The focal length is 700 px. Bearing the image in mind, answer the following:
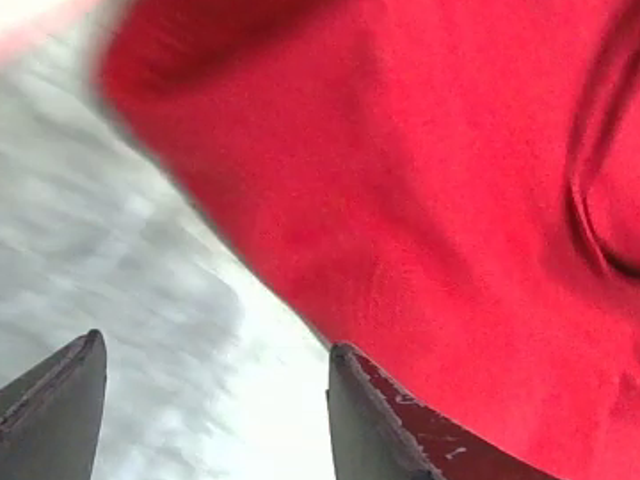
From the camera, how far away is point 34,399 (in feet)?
0.325

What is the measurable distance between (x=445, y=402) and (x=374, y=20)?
0.136 metres

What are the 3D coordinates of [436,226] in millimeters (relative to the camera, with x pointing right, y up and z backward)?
(34, 4, -214)

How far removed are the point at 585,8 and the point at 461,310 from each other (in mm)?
99

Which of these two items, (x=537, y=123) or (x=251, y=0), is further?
(x=537, y=123)

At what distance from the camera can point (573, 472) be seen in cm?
30.6

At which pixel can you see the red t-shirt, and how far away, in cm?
(477, 144), 21.5 cm

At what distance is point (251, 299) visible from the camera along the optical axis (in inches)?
7.54

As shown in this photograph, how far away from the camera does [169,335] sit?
181 millimetres

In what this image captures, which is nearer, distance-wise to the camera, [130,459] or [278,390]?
[130,459]

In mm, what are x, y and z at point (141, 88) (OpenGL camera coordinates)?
(-40, 34, -154)

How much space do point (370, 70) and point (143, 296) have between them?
3.16 inches

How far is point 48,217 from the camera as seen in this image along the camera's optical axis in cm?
15.4

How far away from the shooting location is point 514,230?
0.236 m

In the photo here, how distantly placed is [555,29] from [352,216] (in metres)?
0.084

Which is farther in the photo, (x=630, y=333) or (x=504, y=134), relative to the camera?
(x=630, y=333)

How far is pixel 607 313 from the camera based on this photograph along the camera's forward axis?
279 mm

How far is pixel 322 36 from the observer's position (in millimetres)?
166
